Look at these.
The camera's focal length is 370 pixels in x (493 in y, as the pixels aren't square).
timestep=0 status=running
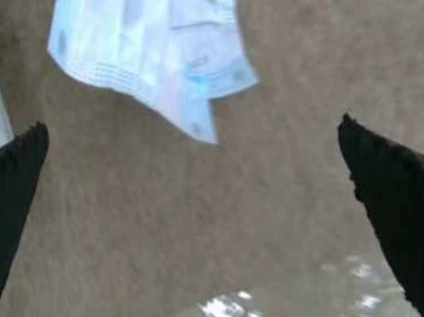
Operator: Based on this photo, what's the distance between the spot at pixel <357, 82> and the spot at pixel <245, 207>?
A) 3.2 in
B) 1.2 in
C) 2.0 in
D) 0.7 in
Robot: A) 3.2 in
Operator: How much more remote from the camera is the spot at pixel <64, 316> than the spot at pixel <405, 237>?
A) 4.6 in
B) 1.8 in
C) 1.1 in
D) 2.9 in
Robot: D) 2.9 in
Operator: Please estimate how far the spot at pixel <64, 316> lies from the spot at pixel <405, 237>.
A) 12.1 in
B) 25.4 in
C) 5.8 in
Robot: C) 5.8 in
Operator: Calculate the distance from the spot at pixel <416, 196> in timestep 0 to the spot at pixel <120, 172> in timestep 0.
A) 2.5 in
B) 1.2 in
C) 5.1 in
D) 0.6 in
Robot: C) 5.1 in
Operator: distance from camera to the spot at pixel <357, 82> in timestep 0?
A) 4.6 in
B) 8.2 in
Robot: B) 8.2 in
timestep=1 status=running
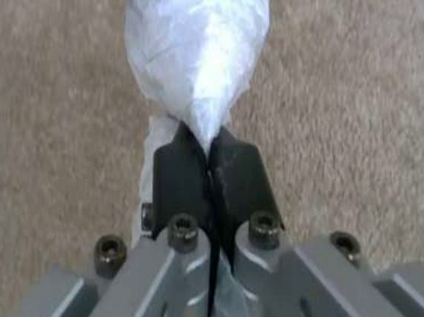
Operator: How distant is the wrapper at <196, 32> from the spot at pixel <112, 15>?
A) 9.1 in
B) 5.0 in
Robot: B) 5.0 in
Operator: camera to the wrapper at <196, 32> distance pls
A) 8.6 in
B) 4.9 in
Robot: B) 4.9 in
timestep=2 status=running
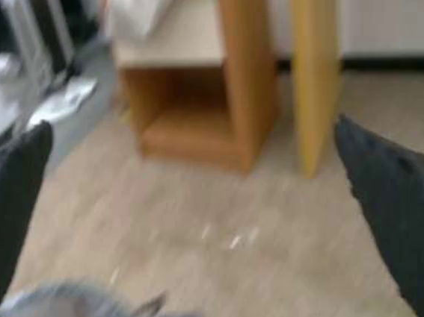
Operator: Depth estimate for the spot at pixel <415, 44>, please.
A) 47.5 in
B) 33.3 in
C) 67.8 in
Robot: A) 47.5 in
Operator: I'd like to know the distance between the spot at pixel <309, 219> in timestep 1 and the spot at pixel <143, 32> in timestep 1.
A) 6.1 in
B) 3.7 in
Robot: A) 6.1 in
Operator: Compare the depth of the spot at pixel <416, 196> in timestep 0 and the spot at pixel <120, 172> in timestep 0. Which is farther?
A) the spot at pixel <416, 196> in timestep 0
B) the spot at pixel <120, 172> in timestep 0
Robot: B) the spot at pixel <120, 172> in timestep 0
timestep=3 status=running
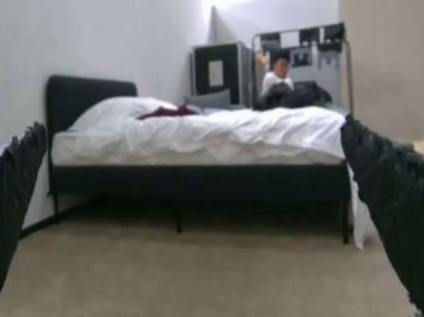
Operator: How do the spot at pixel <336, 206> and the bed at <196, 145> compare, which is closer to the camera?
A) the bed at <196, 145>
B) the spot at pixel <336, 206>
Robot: A) the bed at <196, 145>
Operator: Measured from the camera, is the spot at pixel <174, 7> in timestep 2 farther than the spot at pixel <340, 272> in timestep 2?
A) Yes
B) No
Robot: A) Yes
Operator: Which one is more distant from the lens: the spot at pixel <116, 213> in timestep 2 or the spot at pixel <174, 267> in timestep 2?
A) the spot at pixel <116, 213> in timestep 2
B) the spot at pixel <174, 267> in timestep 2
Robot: A) the spot at pixel <116, 213> in timestep 2
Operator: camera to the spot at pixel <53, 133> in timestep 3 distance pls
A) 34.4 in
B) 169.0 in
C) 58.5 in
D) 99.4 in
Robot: D) 99.4 in
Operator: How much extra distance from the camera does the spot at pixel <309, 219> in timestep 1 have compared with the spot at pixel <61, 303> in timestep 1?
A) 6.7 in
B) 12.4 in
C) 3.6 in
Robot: A) 6.7 in
